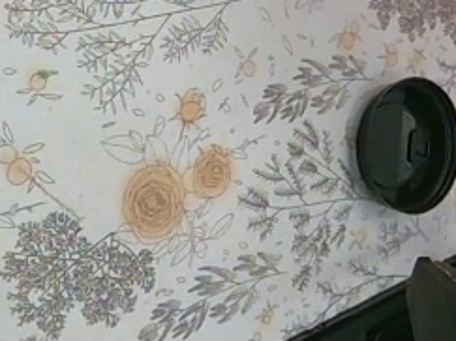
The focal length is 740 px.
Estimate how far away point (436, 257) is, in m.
0.56
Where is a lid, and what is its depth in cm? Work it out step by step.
Position in the image: (408, 141)
Endpoints: (409, 79), (409, 212)
Span in pixels = 212 - 79 = 133 px
True span: about 9.1 cm
Depth = focal length * true span / span in pixels = 740 * 9.1 / 133 = 50.6 cm
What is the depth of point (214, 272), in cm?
41.4
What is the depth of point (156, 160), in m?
0.38
